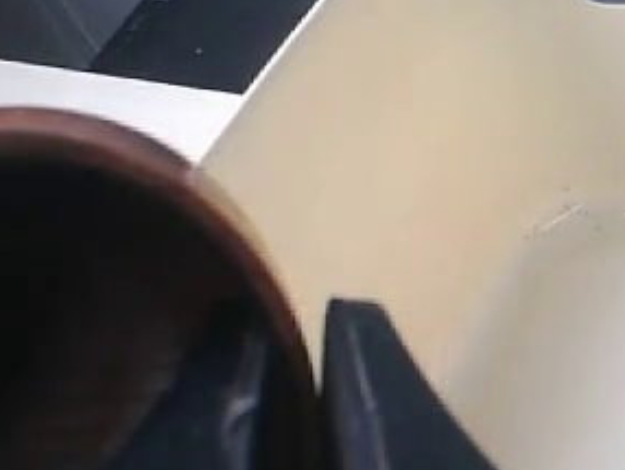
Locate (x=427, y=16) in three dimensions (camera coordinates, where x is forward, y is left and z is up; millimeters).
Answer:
(362, -39, 74)

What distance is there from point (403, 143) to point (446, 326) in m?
0.073

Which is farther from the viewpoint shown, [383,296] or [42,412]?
[383,296]

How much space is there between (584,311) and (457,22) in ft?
0.374

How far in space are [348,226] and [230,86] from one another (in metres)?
0.639

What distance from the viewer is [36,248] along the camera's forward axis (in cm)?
13.8

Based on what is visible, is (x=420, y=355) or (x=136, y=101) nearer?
(x=420, y=355)

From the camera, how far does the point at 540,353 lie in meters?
0.392

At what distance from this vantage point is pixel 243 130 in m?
0.311

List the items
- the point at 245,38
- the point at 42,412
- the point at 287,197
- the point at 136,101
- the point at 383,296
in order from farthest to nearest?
the point at 245,38 → the point at 136,101 → the point at 383,296 → the point at 287,197 → the point at 42,412

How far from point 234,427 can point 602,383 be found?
305 mm

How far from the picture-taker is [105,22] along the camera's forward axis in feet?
4.871

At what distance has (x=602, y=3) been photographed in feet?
1.190

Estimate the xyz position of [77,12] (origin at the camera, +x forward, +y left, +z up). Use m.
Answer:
(1.511, 0.336, 0.317)

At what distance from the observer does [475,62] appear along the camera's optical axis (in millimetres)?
379

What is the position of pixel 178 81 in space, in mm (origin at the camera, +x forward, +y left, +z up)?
(1008, 127, 144)

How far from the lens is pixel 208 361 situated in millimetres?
103

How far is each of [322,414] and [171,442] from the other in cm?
1.6

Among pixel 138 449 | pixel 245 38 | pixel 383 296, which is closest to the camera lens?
pixel 138 449

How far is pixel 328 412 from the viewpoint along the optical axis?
9.6 centimetres

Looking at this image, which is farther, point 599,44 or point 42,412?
point 599,44

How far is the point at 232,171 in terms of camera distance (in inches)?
12.14

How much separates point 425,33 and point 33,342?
9.72 inches
